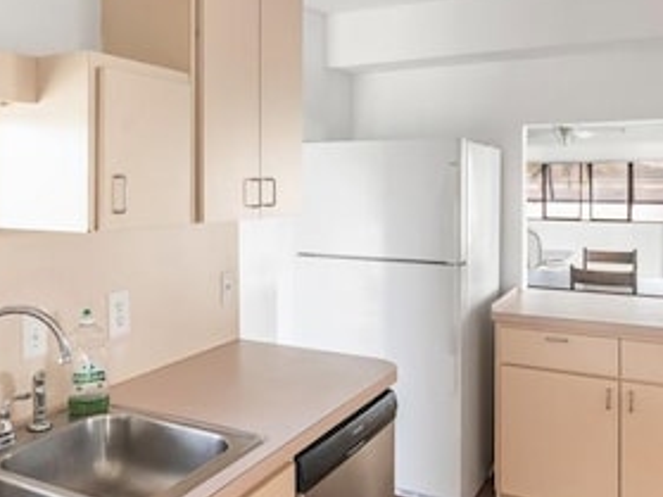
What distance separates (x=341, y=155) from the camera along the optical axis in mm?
3152

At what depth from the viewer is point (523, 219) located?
3.60m

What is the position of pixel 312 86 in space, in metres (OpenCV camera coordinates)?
(-0.11, -0.84, 3.42)

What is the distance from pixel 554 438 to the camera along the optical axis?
3115 millimetres

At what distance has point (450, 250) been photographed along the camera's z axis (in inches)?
117

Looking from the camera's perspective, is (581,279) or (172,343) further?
(581,279)

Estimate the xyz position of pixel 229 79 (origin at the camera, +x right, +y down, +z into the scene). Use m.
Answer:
(-0.30, -0.49, 1.88)

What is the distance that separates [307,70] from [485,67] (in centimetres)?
93

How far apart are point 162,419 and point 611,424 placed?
204 centimetres

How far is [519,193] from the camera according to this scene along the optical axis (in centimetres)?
357

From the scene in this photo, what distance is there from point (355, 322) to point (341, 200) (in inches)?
21.9

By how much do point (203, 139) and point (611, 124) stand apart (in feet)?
7.72

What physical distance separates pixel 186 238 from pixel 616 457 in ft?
6.55

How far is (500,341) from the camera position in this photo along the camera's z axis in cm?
314

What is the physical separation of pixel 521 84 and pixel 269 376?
2.21m

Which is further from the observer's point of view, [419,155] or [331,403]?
[419,155]

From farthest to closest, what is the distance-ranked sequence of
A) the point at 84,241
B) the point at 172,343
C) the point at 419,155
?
the point at 419,155
the point at 172,343
the point at 84,241

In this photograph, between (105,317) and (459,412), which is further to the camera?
(459,412)

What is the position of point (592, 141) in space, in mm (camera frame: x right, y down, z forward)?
(1410, -610, 3890)

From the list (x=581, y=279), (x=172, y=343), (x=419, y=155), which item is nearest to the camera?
(x=172, y=343)

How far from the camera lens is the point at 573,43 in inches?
123

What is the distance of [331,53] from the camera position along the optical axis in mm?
3538

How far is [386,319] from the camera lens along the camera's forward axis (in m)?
3.13
